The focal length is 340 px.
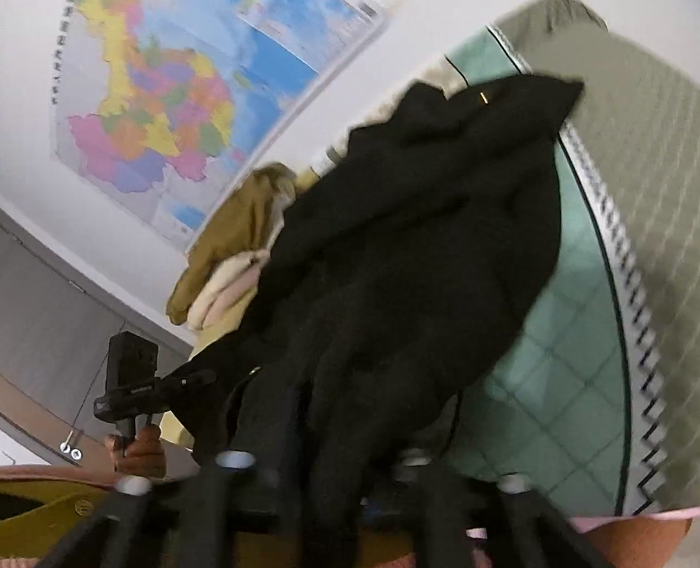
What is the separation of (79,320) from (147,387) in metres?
1.436

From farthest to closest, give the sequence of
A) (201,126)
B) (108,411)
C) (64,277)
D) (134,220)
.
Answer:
1. (64,277)
2. (134,220)
3. (201,126)
4. (108,411)

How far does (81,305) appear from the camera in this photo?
4.308 ft

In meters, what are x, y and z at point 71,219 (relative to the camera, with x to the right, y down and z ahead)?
(-1.185, -0.313, 1.091)

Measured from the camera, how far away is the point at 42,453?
0.969 m

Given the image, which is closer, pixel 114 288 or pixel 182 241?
pixel 182 241

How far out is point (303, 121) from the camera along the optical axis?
0.584m

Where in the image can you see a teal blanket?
[568, 373]

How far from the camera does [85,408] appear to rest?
1212mm

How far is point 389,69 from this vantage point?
18.13 inches

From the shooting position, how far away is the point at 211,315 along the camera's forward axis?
710 millimetres

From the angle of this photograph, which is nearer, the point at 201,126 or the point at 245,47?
the point at 245,47

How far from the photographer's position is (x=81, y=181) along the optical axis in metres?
0.876

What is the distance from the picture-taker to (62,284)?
49.72 inches

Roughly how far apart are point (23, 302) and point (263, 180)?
1.531 m

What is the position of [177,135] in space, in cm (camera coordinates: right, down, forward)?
(-39.1, -35.9, 67.0)

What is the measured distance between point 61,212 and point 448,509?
164.9 cm
